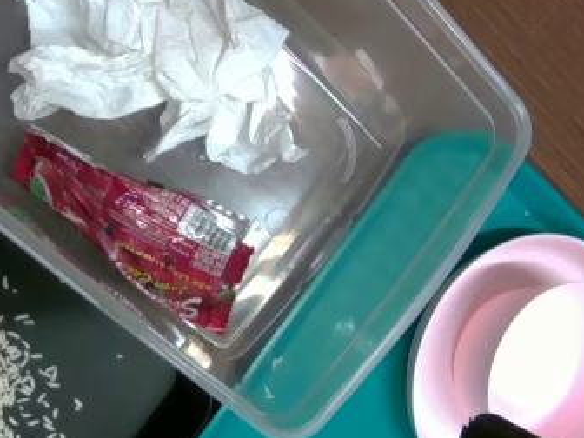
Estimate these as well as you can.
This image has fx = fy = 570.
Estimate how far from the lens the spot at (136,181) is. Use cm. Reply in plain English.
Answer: Looking through the camera, the spot at (136,181) is about 28.7 cm away.
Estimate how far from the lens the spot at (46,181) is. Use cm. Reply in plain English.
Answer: Looking through the camera, the spot at (46,181) is about 26.3 cm away.
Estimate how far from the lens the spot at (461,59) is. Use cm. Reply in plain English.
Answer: Looking through the camera, the spot at (461,59) is about 26.6 cm away.
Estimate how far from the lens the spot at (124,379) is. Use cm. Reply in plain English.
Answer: Looking through the camera, the spot at (124,379) is about 30.5 cm away.
